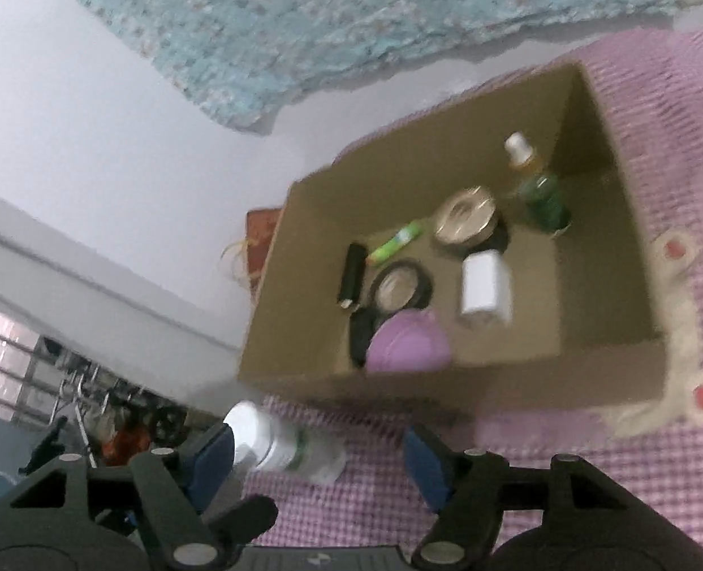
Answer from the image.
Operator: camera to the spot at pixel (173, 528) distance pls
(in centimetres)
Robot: 5.5 centimetres
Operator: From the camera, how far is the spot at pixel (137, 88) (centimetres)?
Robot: 89.1 centimetres
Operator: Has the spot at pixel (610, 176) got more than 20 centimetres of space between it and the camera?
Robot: Yep
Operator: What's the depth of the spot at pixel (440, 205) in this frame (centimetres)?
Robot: 39.5 centimetres
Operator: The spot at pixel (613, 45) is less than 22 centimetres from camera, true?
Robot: Nope
